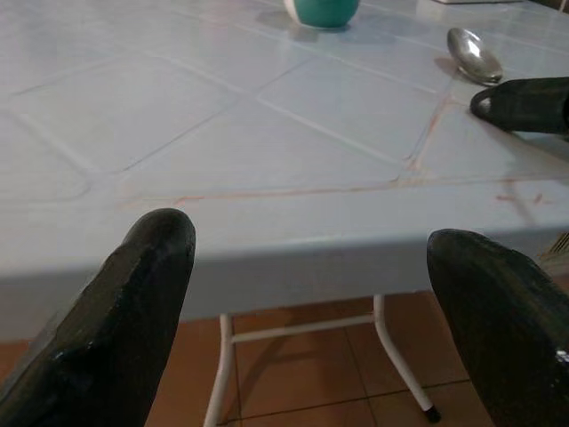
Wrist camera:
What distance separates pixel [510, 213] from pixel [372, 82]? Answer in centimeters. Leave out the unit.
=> 13.9
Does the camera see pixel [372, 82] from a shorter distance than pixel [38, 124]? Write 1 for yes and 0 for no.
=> 0
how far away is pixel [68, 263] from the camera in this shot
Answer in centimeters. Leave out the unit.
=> 11.8
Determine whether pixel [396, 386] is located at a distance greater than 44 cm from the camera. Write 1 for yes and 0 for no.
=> 1
